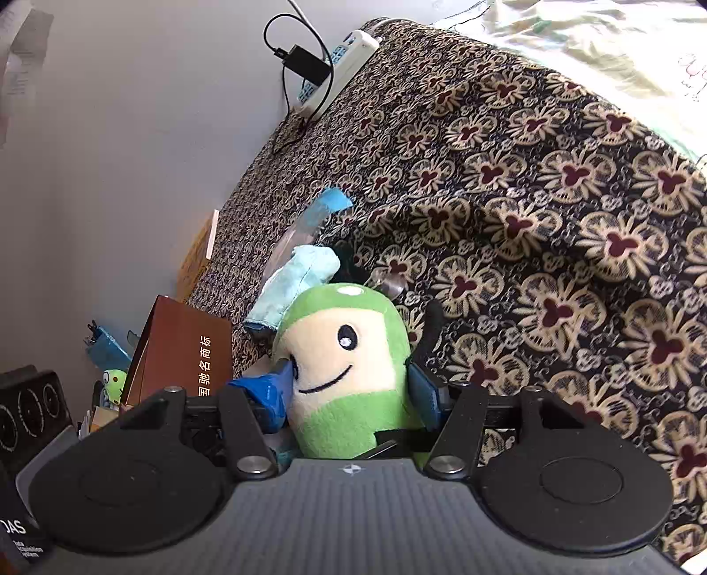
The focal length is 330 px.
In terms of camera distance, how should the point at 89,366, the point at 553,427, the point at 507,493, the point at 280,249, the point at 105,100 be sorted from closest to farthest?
the point at 507,493
the point at 553,427
the point at 280,249
the point at 105,100
the point at 89,366

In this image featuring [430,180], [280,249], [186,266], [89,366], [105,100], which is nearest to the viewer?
[430,180]

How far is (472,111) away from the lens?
0.220 metres

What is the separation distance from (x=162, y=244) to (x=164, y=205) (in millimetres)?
131

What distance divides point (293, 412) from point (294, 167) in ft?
1.345

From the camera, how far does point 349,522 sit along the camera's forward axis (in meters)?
0.044

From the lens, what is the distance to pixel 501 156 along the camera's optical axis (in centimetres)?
18.5

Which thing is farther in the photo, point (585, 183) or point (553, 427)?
point (585, 183)

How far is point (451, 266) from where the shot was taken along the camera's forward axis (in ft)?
0.630

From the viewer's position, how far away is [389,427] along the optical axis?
0.380ft

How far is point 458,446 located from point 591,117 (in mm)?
194

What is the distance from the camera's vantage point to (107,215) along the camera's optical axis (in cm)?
69.3

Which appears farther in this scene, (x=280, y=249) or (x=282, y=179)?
(x=282, y=179)

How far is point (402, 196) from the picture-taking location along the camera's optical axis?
0.250 m

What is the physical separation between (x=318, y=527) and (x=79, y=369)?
5.606ft

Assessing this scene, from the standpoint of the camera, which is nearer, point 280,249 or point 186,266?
point 280,249

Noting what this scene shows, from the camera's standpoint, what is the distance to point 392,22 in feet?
1.361

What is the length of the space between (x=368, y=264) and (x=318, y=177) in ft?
0.584

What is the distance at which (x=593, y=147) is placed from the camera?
0.447 feet

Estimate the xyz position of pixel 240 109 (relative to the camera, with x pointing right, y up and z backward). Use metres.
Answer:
(-0.245, 0.384, -0.609)

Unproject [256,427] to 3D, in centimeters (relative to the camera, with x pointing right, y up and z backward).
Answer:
(-2.3, -3.3, -7.0)

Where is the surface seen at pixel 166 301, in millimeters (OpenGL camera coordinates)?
(-244, -18, -381)

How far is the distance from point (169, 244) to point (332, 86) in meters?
0.643
